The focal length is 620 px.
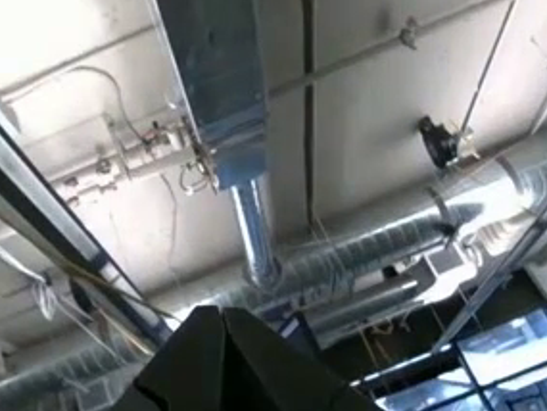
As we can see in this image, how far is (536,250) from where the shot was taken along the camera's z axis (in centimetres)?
495.3

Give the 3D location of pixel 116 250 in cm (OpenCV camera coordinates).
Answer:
(-91.7, 26.1, 351.4)

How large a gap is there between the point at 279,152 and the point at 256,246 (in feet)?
2.049

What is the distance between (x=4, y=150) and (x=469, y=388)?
439.2cm

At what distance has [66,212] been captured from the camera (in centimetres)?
208.7

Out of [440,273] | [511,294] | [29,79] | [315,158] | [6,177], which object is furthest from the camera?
[511,294]

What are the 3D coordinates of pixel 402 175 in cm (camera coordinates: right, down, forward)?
(76.7, -18.1, 404.3)

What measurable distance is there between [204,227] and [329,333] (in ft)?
6.211

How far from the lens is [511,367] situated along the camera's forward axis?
512.7cm

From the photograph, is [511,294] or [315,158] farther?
[511,294]

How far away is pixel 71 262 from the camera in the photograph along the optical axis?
2.270m

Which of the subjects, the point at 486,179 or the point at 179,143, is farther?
the point at 486,179

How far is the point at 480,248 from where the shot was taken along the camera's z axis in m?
4.640

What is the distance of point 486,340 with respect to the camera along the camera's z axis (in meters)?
5.263

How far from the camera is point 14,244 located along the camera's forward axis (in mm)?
3080

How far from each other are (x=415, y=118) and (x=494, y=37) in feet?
1.815

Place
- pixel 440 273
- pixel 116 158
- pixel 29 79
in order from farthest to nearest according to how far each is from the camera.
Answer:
pixel 440 273 > pixel 116 158 > pixel 29 79

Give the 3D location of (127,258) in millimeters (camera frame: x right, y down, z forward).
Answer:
(-879, 316, 3641)

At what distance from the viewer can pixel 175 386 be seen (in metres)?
0.072

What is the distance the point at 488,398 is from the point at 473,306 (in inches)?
27.72

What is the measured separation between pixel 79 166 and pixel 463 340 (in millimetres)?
3719

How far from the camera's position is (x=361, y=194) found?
403.9 centimetres

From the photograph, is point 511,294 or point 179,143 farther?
point 511,294
